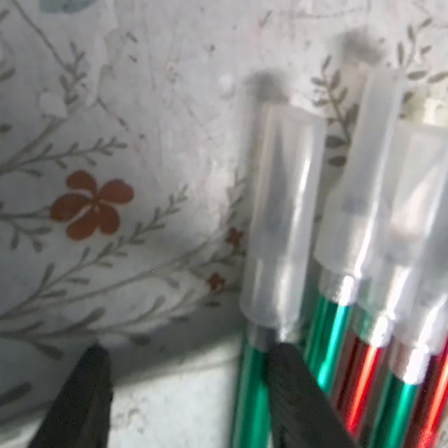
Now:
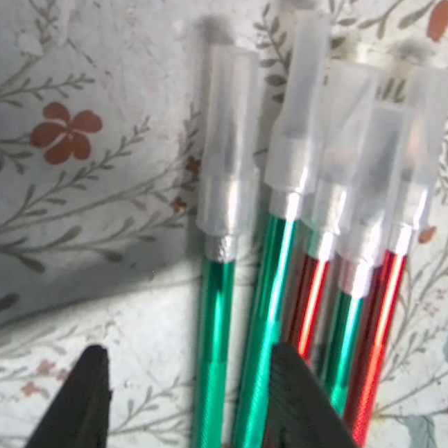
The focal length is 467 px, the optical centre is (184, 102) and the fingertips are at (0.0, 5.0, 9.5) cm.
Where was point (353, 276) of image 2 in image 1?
[407, 360]
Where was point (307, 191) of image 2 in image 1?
[365, 274]
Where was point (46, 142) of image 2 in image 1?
[68, 215]
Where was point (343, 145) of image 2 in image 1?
[408, 220]
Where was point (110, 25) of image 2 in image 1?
[147, 82]
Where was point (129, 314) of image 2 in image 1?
[155, 401]
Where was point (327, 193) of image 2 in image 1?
[387, 273]
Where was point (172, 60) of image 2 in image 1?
[216, 121]
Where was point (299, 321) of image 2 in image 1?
[345, 408]
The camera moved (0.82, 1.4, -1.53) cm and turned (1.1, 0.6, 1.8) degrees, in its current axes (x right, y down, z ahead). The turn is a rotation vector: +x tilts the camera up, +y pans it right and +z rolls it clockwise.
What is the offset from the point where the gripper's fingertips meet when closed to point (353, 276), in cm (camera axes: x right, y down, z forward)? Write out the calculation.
In image 1: (407, 360)
Lens distortion: small
Without the rotation = (407, 360) rotated by (-1.1, -0.6, -1.8) degrees = (412, 363)
Parallax in y = 363 - 276 = 87 px
Pixels from centre = 363 - 102 = 261 px
Depth = (focal length * move down - pixels from centre * move ahead) / parallax = (467 * 1.4 - 261 * (-1.53)) / 87 = (653.8 - (-399.33)) / 87 = 1053.13 / 87 = 12.1 cm
Right of the camera: about 4.4 cm
Down from the camera: about 4.2 cm
Offset = (right, down, depth) - fingertips = (4.4, 4.2, 12.1) - (0.0, 5.0, 9.5) = (4.4, -0.8, 2.6) cm
Between the fingers? no
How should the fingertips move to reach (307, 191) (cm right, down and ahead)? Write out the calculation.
In image 1: (365, 274)
Lens distortion: small
Without the rotation = (365, 274) rotated by (-1.1, -0.6, -1.8) degrees = (366, 278)
Parallax in y = 278 - 191 = 87 px
Pixels from centre = 278 - 102 = 176 px
Depth = (focal length * move down - pixels from centre * move ahead) / parallax = (467 * 1.4 - 176 * (-1.53)) / 87 = (653.8 - (-269.28)) / 87 = 923.08 / 87 = 10.6 cm
Right of the camera = (x - centre x) * depth / focal length = (307 - 184) * 10.6 / 467 = 2.8 cm
Down from the camera = (y - centre y) * depth / focal length = (191 - 102) * 10.6 / 467 = 2.0 cm
Offset = (right, down, depth) - fingertips = (2.8, 2.0, 10.6) - (0.0, 5.0, 9.5) = (2.8, -3.0, 1.1) cm
Between the fingers? no
